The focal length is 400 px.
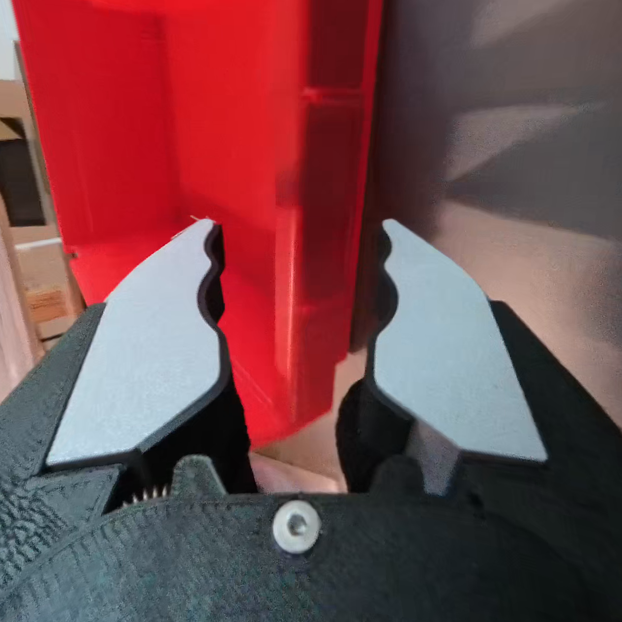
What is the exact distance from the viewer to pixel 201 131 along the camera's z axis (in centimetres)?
28.8

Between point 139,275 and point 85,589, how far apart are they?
0.218ft

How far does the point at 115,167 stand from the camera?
0.325 m

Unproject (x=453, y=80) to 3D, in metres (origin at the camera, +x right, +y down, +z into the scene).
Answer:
(0.048, -0.079, 0.125)

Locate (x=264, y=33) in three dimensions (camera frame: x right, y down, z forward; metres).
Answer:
(-0.025, -0.148, 0.189)

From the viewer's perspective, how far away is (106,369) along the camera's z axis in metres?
0.076

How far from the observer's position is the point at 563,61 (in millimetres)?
100

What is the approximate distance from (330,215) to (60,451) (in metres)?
0.103

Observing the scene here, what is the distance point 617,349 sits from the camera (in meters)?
0.116

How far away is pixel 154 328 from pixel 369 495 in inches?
2.12

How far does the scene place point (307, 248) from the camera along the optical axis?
0.452ft

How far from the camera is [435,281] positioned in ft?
0.322

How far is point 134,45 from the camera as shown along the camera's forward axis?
289 mm

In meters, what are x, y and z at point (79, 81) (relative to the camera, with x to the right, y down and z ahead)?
(-0.182, -0.182, 0.283)

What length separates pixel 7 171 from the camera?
1.897 metres
